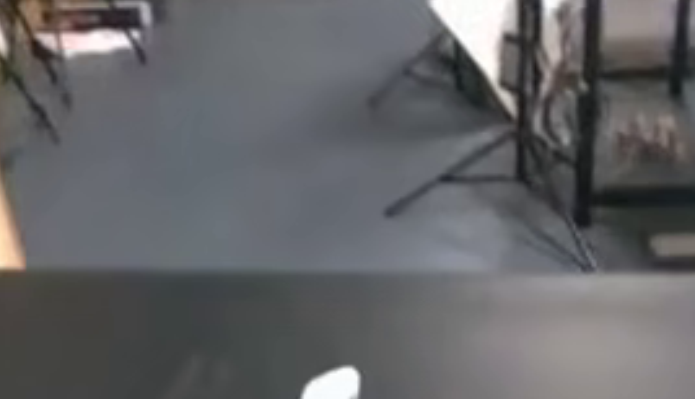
* **lens-to-spot at pixel (237, 327) distance (centimeters):** 44.6
* **sensor-to-spot at pixel (200, 169) distance (centimeters):** 288.8
* **the spot at pixel (73, 185) camera depth (centimeters):** 285.3
* **depth at the spot at pixel (341, 317) (centimeters):** 44.6
* **range to the spot at pixel (50, 382) (centimeters):** 41.3
* **camera-nearest of the spot at pixel (654, 195) and the spot at pixel (457, 366):** spot at pixel (457, 366)
